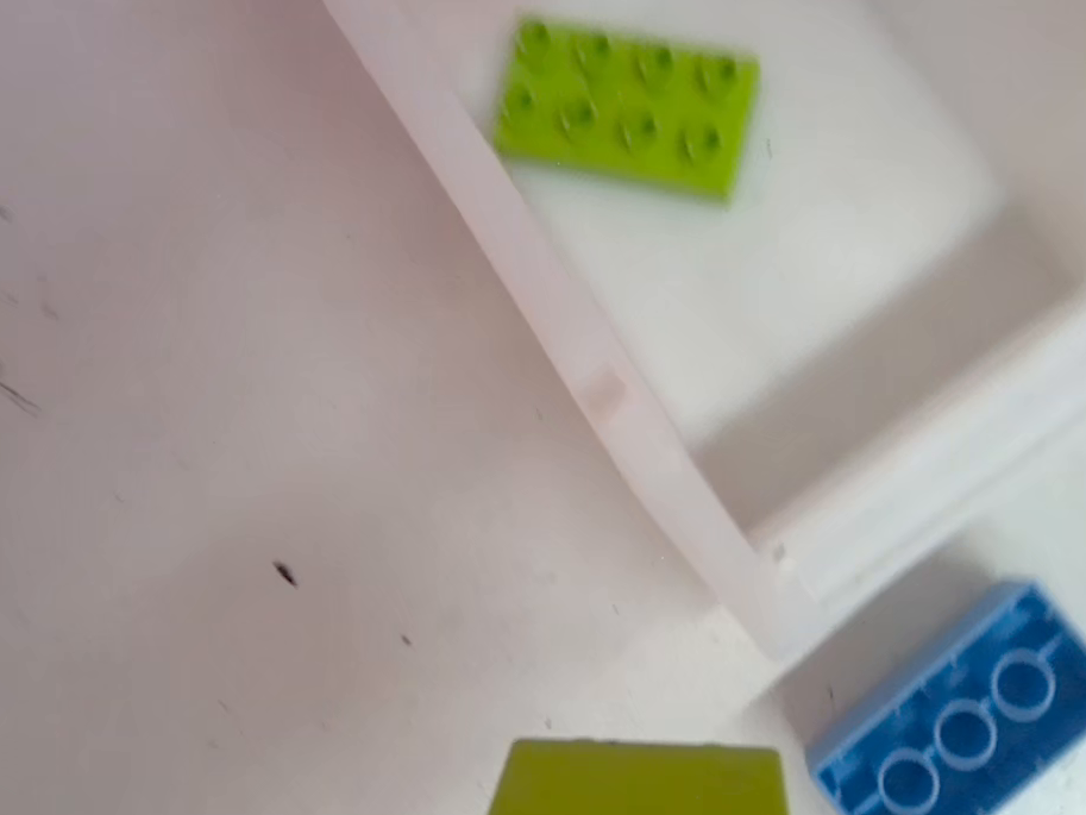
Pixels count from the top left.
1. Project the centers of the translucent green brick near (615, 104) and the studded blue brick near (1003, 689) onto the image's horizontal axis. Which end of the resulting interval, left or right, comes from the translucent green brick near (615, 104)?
Left.
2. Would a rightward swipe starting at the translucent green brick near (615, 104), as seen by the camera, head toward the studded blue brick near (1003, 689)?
Yes.
